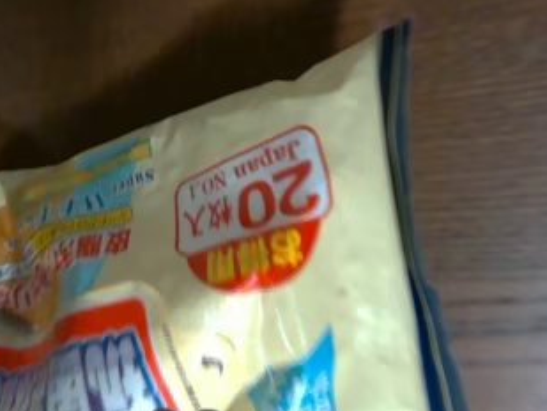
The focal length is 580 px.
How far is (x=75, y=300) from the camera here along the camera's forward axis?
0.449 ft

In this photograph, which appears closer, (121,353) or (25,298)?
(121,353)

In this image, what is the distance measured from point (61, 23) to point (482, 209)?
0.437ft

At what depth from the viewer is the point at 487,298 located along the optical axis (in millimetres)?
173

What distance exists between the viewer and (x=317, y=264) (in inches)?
4.84

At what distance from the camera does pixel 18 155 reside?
185 mm

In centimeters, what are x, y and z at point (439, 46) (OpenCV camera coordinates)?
(4.1, -4.0, 15.6)

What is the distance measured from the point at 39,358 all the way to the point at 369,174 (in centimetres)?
9.7

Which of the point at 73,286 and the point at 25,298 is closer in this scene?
the point at 73,286

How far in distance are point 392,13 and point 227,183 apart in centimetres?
6.4

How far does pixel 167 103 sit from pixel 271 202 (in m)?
0.064

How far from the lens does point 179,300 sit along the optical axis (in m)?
0.125

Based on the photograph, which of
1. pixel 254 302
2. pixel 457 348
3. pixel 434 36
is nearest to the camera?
pixel 254 302

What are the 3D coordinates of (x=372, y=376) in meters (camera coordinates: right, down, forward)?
(0.021, 0.037, 0.128)

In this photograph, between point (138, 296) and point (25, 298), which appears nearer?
point (138, 296)

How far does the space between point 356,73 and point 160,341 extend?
2.88 inches

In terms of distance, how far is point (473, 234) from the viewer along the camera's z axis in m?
0.169

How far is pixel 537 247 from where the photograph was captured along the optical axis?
0.547 ft

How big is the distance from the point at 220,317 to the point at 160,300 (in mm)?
15

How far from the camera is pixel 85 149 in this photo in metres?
0.180

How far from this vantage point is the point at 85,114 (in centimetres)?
17.7

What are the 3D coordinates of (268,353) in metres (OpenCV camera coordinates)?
(-0.002, 0.032, 0.125)

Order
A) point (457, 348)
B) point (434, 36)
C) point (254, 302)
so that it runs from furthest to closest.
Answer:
1. point (457, 348)
2. point (434, 36)
3. point (254, 302)
